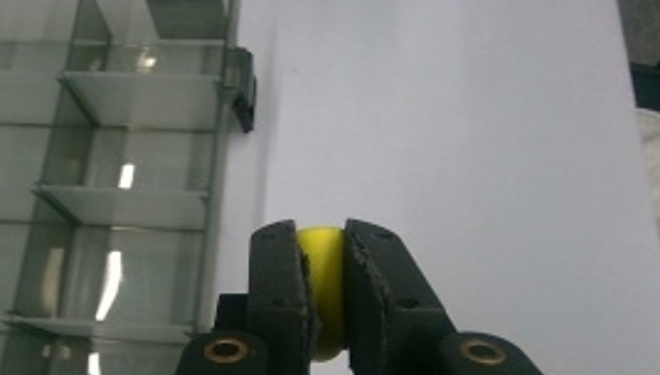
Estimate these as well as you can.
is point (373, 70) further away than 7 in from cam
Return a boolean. true
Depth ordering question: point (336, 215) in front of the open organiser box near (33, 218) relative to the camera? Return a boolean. false
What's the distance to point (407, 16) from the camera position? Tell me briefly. From the viewpoint of this photo, point (407, 16) is 11.0 in away.
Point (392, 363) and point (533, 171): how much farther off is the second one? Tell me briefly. Point (533, 171) sits deeper in the scene than point (392, 363), by 7.0 in.
